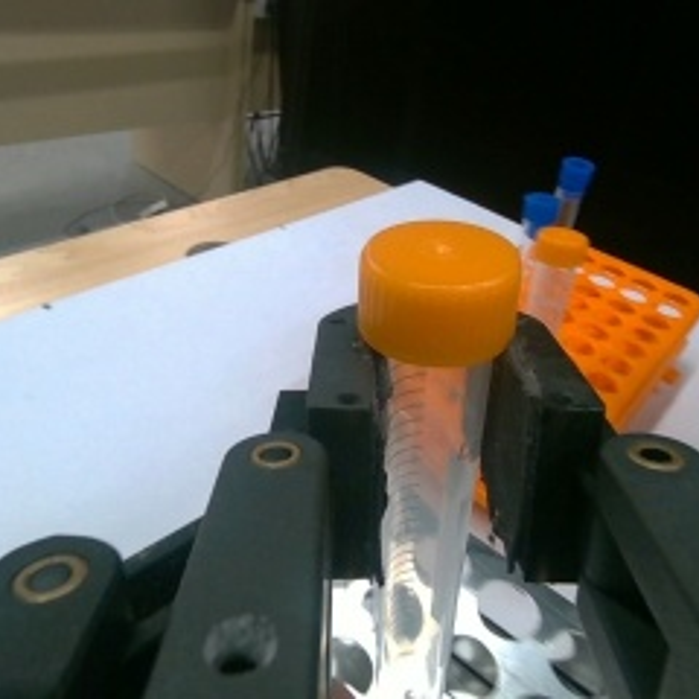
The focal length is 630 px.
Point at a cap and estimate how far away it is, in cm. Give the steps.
Pixel: (441, 292)
Endpoints: (359, 292), (519, 292)
Apparent size = 519 - 359 = 160 px
True size ≈ 2.2 cm
Depth = focal length · true size / apparent size = 630 · 2.2 / 160 = 8.7 cm
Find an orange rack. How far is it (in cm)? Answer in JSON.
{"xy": [633, 313], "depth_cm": 38.8}
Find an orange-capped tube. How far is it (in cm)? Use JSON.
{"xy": [557, 249], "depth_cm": 25.7}
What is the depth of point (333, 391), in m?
0.08
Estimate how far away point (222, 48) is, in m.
1.70
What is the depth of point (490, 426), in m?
0.10
